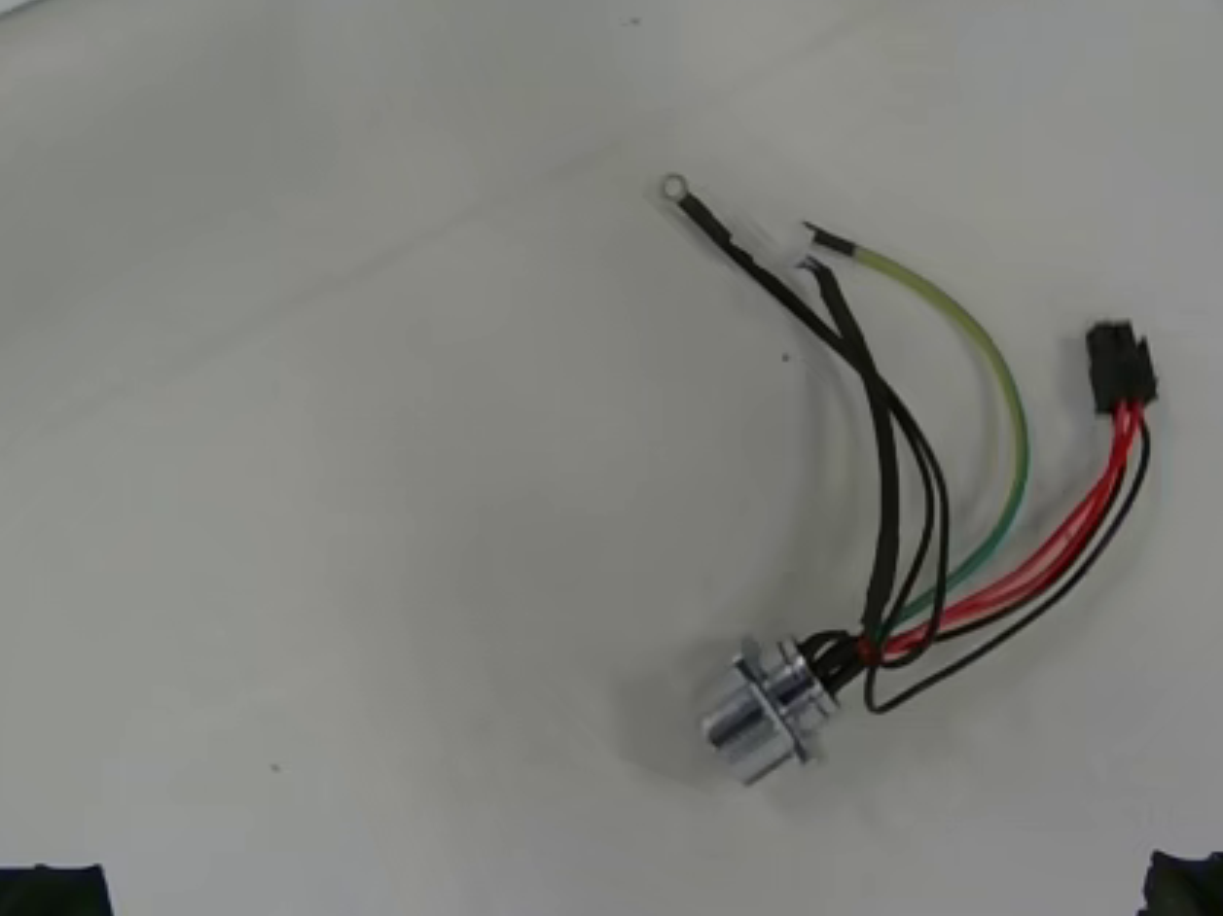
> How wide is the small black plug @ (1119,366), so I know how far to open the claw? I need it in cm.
1.9 cm
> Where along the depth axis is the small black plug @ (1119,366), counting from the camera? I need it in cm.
33.6 cm
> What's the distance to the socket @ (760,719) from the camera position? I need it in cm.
28.9 cm
